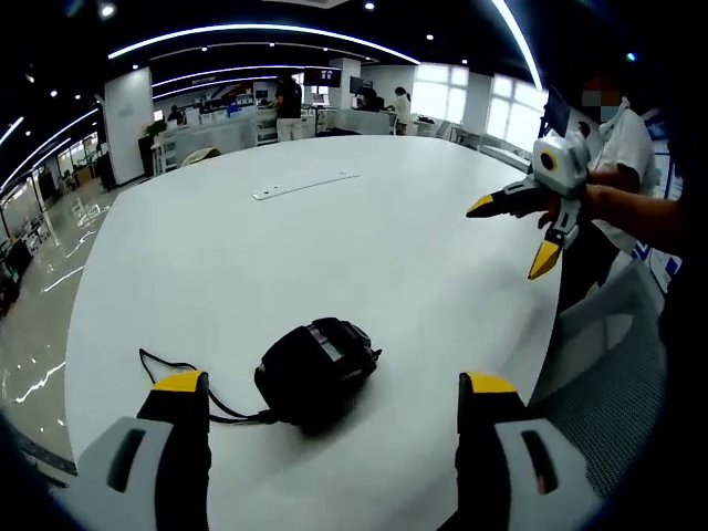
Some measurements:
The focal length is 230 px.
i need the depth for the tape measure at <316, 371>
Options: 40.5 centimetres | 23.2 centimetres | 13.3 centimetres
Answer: 13.3 centimetres
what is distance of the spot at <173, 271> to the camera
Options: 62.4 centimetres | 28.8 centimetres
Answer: 28.8 centimetres
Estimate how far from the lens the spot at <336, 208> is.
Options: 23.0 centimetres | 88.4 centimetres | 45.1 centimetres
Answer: 45.1 centimetres
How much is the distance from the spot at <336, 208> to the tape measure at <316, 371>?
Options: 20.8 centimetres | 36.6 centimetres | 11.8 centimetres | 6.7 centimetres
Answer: 36.6 centimetres
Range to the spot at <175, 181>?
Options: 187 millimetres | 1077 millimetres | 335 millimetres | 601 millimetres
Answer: 601 millimetres
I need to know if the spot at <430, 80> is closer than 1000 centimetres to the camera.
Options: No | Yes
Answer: Yes
